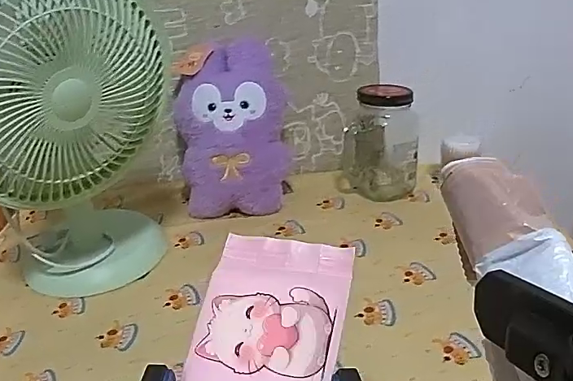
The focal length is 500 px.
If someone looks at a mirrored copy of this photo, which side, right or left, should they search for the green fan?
right
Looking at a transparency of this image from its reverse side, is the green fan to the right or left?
right
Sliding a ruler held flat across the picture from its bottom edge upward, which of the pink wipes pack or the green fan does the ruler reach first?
the pink wipes pack
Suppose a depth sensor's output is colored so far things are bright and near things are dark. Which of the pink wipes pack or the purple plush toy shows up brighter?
the purple plush toy
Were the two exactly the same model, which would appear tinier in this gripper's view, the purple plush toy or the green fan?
the purple plush toy
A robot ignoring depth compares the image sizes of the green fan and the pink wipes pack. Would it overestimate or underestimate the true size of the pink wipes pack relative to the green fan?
overestimate
